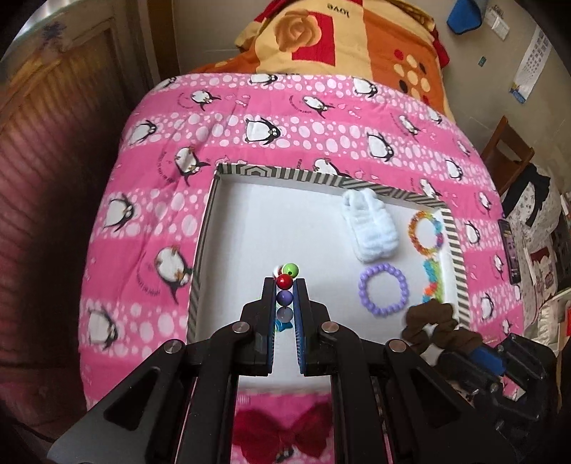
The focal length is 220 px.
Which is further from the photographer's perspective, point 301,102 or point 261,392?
point 301,102

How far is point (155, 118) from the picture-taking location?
0.270m

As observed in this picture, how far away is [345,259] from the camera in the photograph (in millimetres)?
243

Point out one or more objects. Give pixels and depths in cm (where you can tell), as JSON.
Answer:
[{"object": "white fluffy scrunchie", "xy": [370, 228], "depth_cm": 22.4}, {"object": "tray", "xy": [249, 221], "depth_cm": 24.5}, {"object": "pink penguin quilt", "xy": [285, 121], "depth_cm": 30.6}, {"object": "purple bead bracelet", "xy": [383, 288]}]

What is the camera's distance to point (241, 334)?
73mm

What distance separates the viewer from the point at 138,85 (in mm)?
383

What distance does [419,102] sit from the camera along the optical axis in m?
0.349

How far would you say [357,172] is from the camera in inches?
11.75

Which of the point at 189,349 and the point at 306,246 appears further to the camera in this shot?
the point at 306,246

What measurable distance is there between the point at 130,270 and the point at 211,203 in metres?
0.119

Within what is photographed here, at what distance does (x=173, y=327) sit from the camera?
19.0 centimetres

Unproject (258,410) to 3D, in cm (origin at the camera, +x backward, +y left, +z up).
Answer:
(-16.9, 2.5, -17.8)

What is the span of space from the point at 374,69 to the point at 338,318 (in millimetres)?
478

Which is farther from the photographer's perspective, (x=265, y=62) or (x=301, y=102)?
(x=265, y=62)

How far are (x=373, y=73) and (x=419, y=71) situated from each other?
0.158m

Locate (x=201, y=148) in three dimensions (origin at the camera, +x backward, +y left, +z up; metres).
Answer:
(-0.273, 0.111, 0.118)

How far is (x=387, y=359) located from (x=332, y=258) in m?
0.182

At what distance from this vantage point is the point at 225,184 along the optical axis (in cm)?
25.3
